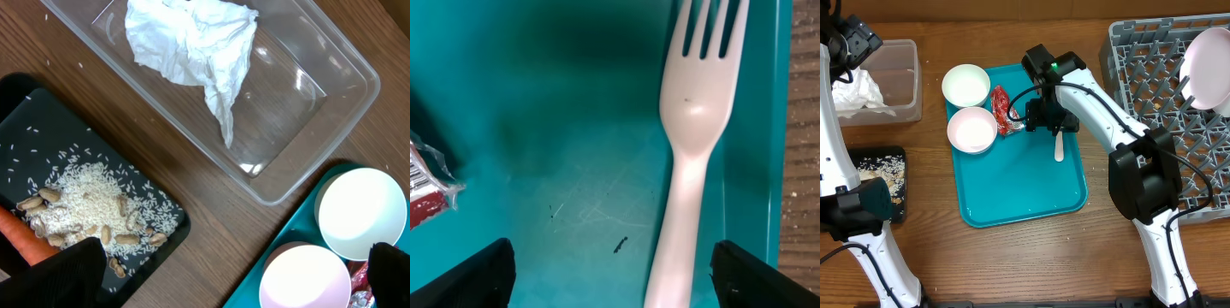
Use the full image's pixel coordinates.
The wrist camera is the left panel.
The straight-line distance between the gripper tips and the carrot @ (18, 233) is 14.0 in.
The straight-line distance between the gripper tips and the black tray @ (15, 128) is 14.6 in.
